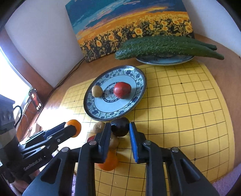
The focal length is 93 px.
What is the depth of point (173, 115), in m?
0.13
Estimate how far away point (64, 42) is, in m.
0.36
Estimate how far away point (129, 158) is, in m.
0.12
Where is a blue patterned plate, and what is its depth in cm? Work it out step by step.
Location: (108, 105)
Edges: (86, 113), (142, 72)
Span in pixels = sqrt((142 - 86)^2 + (113 - 72)^2) = 69 px
Actual span: about 14.5 cm
Distance from the camera = focal length * actual span / span in pixels = 93 * 14.5 / 69 = 19.5 cm
